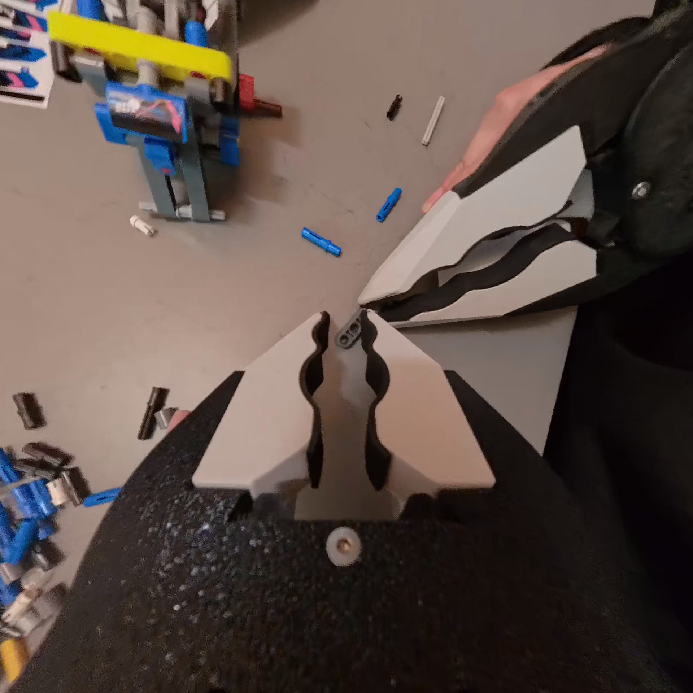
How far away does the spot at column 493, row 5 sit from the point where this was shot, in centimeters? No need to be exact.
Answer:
23
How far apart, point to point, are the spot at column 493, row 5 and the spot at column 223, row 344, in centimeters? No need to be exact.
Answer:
33
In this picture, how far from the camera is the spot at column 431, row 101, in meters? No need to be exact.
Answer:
0.20
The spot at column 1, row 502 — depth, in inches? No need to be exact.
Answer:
5
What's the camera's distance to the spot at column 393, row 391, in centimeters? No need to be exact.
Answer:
9
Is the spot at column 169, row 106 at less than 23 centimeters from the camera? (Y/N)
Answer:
Y
